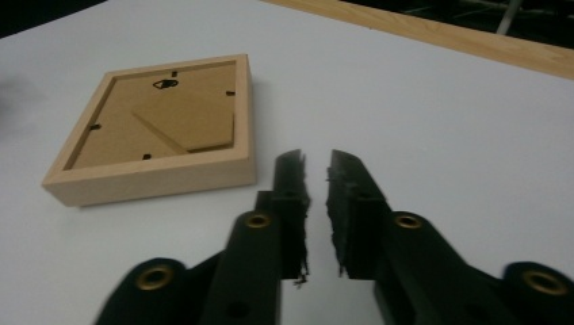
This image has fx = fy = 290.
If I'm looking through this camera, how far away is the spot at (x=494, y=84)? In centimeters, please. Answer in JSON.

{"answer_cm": 23.8}

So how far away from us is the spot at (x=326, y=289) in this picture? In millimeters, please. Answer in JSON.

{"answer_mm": 144}

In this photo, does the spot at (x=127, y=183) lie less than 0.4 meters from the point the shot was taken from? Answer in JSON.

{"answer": true}

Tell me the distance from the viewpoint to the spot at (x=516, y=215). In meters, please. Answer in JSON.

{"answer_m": 0.161}

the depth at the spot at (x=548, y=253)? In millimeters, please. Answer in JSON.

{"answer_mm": 146}

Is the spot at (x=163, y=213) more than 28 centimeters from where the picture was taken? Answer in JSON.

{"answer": false}

